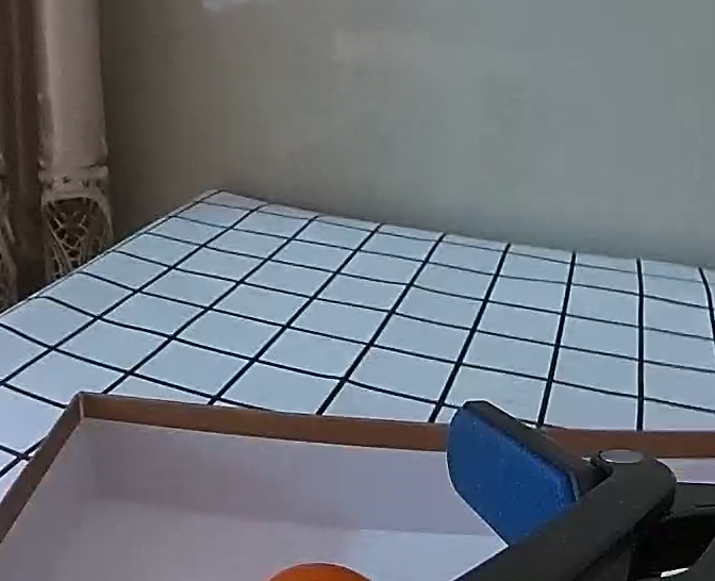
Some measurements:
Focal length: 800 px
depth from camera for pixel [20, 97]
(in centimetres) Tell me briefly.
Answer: The camera's distance to pixel [20, 97] comes out to 57.2cm.
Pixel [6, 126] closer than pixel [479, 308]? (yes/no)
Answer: no
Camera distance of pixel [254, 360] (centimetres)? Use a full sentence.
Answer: From where the picture was taken, pixel [254, 360] is about 39.7cm away.
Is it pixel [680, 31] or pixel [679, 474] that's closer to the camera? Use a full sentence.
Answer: Of pixel [679, 474] and pixel [680, 31], the one nearer the lens is pixel [679, 474].
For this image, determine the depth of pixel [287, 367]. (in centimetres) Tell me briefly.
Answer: Pixel [287, 367] sits 39.1cm from the camera.
